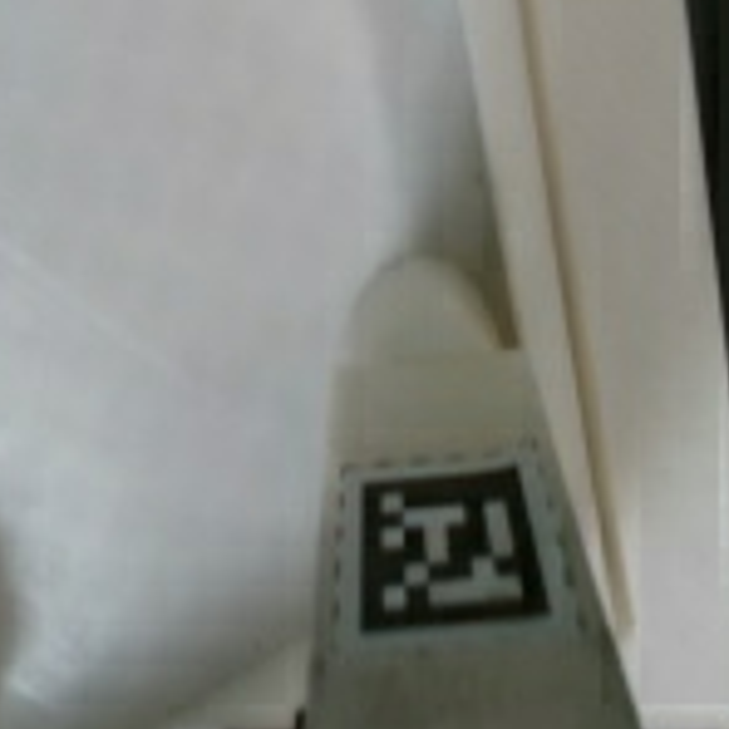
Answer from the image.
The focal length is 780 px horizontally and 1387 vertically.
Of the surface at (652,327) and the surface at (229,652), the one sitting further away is the surface at (229,652).
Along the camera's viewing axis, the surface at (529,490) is 8.4 cm out.
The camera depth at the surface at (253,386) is 14.6 cm.
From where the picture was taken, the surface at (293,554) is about 15.3 cm away.
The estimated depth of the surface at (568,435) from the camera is 12.2 cm.
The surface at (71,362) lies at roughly 14.5 cm from the camera.
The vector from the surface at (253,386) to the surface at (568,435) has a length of 5.9 cm.
